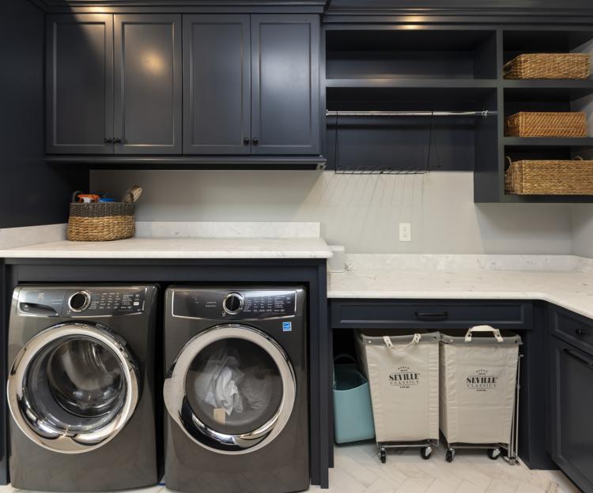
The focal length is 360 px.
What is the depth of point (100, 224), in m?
1.962
